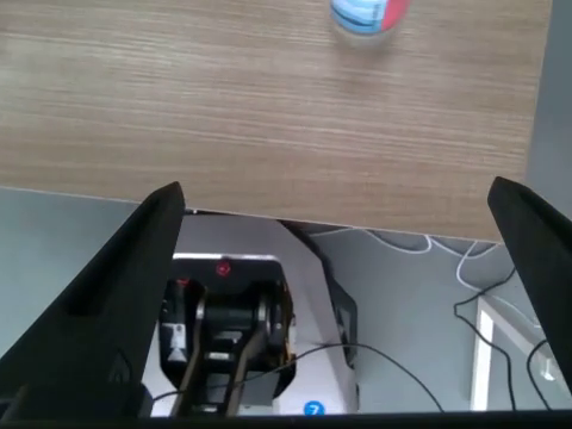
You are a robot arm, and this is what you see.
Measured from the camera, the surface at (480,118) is 11.8 in away.
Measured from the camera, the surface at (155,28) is 13.2 in away.
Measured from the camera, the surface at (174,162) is 13.5 in away.
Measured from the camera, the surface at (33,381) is 2.5 in away.
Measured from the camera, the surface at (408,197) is 12.3 in away.
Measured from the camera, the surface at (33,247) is 45.7 in away.
